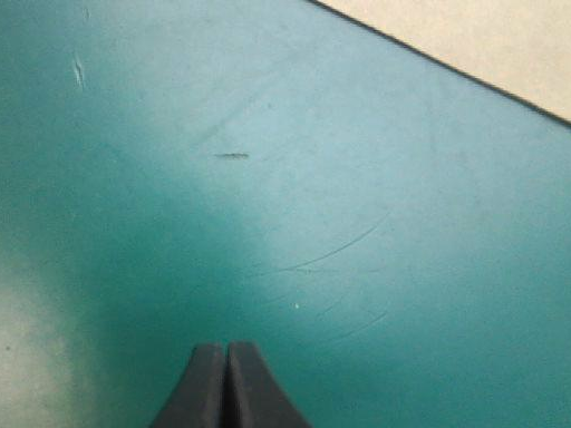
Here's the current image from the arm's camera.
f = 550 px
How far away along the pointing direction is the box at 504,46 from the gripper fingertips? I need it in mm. about 60 mm
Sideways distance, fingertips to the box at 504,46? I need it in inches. right 3.0 in
